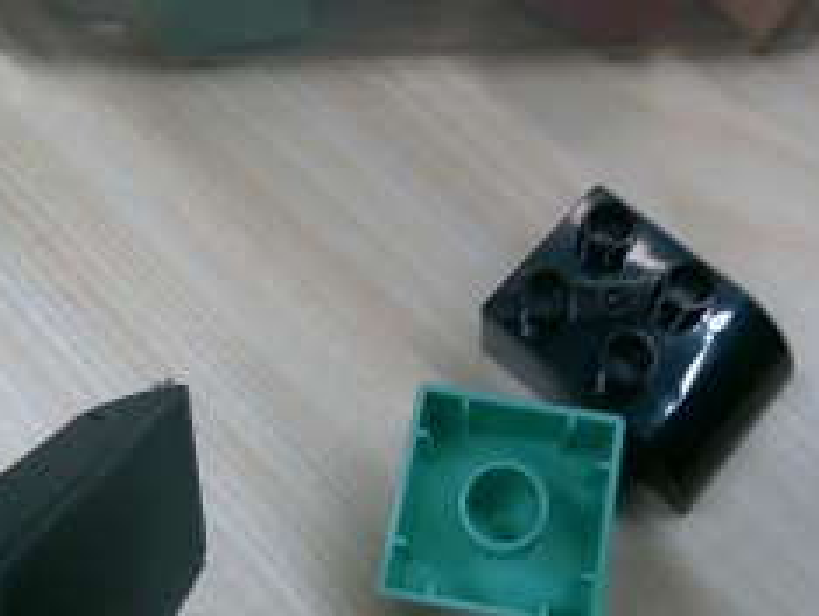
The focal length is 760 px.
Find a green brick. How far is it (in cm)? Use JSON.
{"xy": [505, 495], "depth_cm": 12.0}
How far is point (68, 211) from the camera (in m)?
0.15
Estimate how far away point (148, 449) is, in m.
0.08
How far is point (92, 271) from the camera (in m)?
0.15
